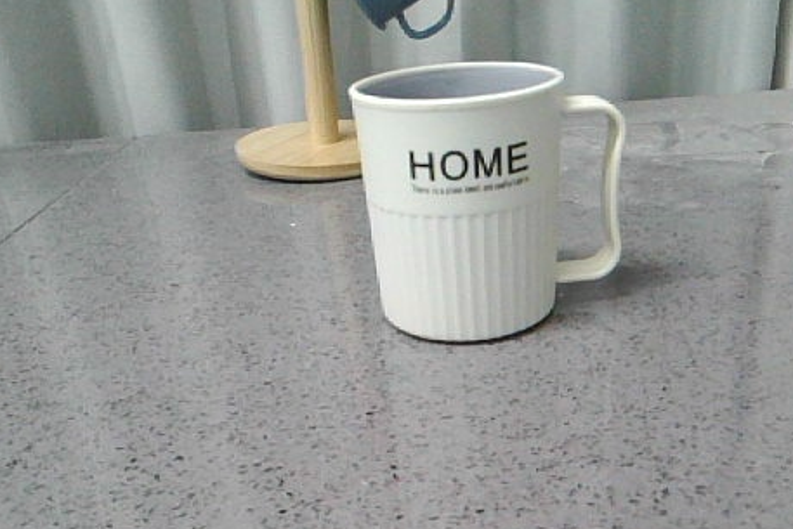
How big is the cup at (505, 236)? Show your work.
True size ~ 11.5 cm
Edge pixels: (480, 63), (520, 330)
Size in pixels = sqrt((520 - 480)**2 + (330 - 63)**2) = 270 px
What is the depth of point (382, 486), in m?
0.26
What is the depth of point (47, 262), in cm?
46.1
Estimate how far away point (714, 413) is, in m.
0.29
